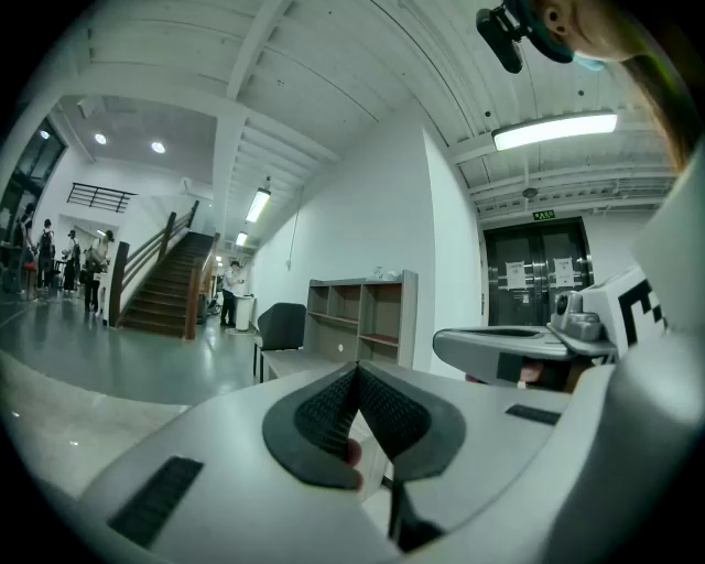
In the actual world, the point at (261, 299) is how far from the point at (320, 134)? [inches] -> My estimate is 118.4 inches.
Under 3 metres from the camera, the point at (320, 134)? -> yes
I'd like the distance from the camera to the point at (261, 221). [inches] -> I'd say 140.2 inches.
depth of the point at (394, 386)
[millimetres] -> It's about 70 millimetres away.
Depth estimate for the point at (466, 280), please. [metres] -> Estimated at 1.123 metres.
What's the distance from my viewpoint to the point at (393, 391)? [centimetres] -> Its depth is about 6.9 centimetres.
